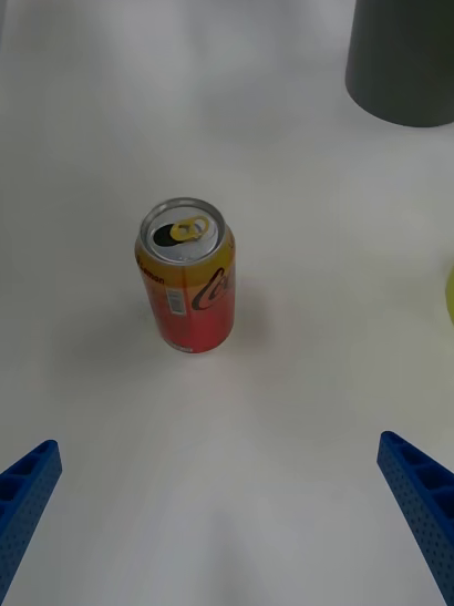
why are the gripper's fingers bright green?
they're actually blue, not green.
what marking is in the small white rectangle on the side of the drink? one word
barcode
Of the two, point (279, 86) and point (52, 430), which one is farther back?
Point (279, 86) is deeper.
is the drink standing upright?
yes, it's upright
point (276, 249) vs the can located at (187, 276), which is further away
Point (276, 249) is the farther one.
